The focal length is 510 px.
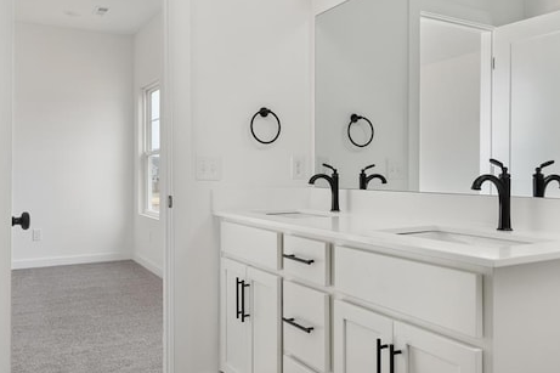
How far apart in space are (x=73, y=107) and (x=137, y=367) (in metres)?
3.83

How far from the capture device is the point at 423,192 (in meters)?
2.03

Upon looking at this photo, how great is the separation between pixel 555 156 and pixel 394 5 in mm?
1007

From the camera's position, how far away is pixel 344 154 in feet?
8.21

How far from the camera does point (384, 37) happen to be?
88.9 inches

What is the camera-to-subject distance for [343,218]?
7.10 ft

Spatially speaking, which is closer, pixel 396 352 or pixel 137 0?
pixel 396 352

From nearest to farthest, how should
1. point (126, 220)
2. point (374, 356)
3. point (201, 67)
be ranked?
point (374, 356) → point (201, 67) → point (126, 220)

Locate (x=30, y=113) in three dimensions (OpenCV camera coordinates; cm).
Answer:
(-269, -79, 550)

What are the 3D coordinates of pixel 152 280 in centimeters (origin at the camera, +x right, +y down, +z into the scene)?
(-123, 90, 494)

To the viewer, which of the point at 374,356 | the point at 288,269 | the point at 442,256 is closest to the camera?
the point at 442,256

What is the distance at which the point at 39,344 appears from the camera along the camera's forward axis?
3.13 metres

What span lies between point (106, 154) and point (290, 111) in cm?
382

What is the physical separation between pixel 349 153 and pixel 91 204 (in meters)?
4.17

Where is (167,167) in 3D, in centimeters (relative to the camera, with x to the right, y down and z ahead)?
(-53, -9, 237)

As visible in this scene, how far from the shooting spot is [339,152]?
253 centimetres

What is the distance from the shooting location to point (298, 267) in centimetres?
181

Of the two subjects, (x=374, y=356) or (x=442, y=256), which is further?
(x=374, y=356)

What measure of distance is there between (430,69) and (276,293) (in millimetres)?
1085

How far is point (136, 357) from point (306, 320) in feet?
4.99

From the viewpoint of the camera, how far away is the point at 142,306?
398 centimetres

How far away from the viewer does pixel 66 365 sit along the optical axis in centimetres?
278

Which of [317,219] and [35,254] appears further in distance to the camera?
[35,254]
